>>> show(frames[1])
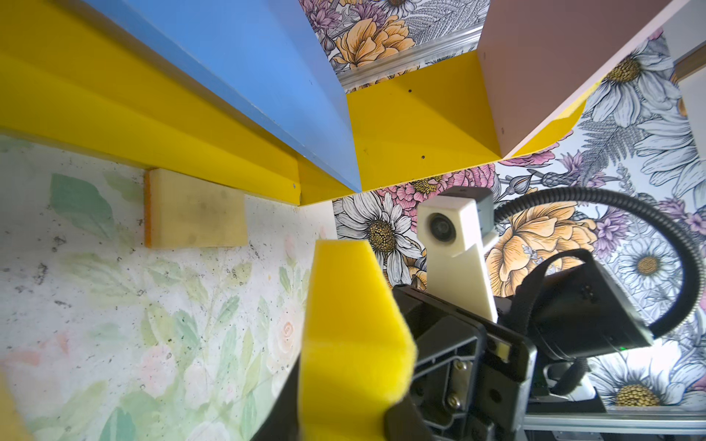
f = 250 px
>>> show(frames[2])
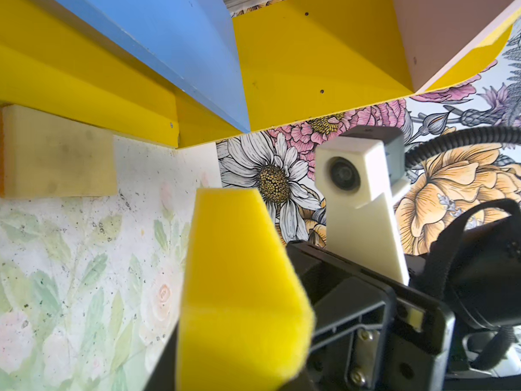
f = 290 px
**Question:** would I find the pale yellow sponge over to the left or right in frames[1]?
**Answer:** left

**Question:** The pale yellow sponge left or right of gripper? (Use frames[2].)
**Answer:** left

